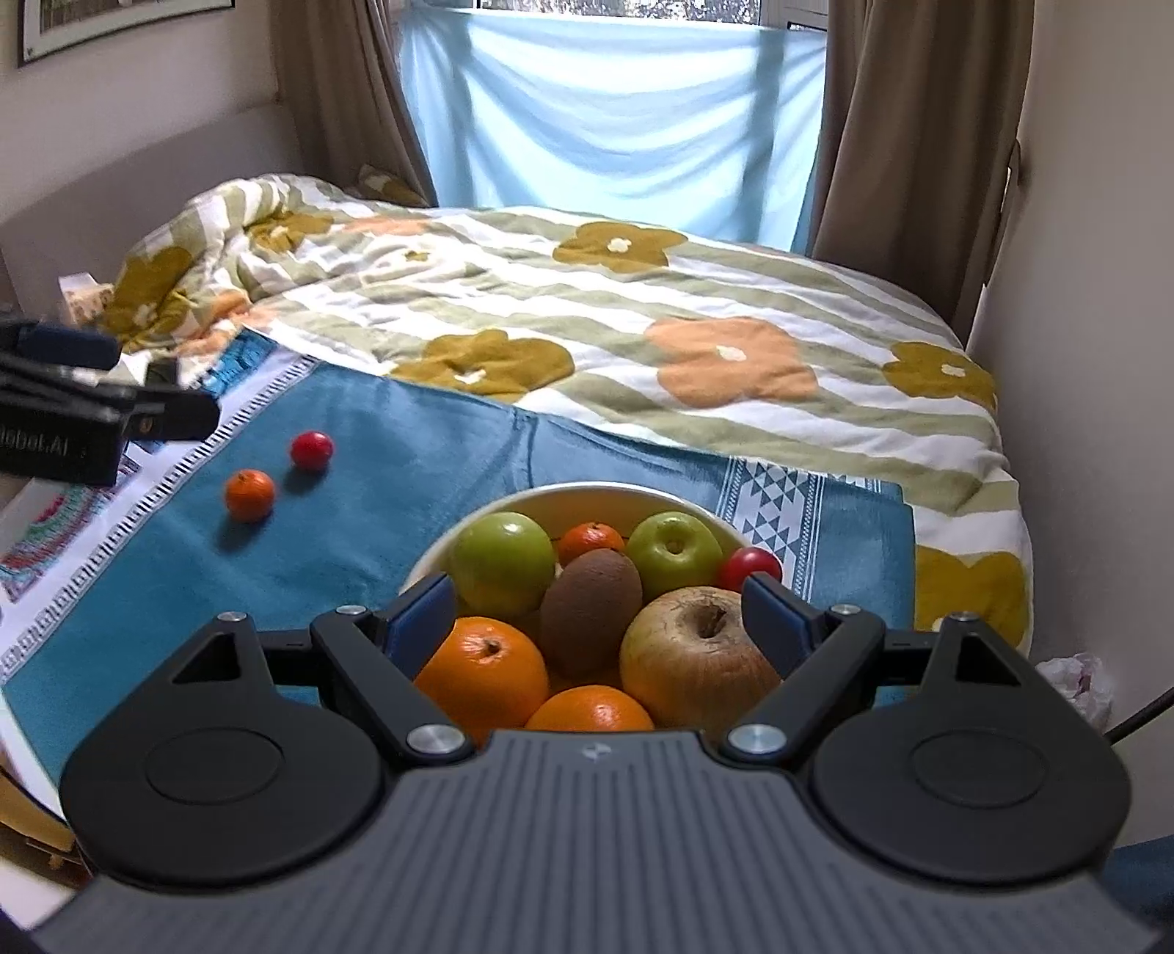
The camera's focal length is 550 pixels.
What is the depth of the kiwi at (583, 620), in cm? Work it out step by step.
Real span ≈ 6.4 cm
Endpoints: (560, 673), (615, 552)
Apparent span = √((615 - 560)² + (673 - 552)²) = 133 px
Depth = focal length · real span / apparent span = 550 · 6.4 / 133 = 26.5 cm
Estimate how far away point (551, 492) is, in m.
0.316
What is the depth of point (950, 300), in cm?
117.4
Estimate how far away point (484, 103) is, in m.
1.419
